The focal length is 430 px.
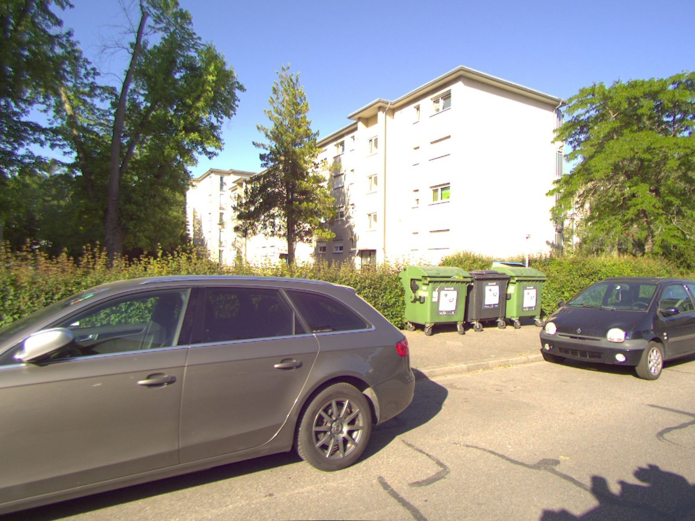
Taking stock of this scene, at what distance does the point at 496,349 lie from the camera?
24.4 feet

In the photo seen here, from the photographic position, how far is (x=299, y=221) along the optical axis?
32.1 metres

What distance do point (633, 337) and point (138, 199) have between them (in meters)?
18.9

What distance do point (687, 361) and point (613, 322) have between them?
2.15 metres

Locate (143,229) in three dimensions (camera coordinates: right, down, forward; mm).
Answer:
(-8964, -1297, 18548)

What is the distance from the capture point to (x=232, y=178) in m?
56.5

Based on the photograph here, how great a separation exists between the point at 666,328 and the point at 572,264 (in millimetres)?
6976

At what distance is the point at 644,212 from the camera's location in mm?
21606

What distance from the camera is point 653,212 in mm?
24477

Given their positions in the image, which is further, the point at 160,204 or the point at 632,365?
the point at 160,204

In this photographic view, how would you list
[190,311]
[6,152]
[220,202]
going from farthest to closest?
[220,202] → [6,152] → [190,311]

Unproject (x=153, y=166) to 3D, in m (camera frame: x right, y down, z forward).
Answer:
(-8.83, -4.09, 19.14)

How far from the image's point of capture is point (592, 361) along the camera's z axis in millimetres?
7216

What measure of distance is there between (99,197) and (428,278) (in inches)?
645

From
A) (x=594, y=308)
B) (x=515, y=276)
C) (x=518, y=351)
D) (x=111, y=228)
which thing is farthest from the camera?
(x=111, y=228)

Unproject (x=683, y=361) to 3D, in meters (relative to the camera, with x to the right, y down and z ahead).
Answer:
(5.67, 1.64, 7.40)

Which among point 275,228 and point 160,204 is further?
point 275,228

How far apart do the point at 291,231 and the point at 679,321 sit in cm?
2740

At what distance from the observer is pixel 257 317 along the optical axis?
400cm

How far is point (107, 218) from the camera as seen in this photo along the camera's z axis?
1866 cm

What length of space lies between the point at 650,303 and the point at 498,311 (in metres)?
3.81

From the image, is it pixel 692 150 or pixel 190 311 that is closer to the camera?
pixel 190 311

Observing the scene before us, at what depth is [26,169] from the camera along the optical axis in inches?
582
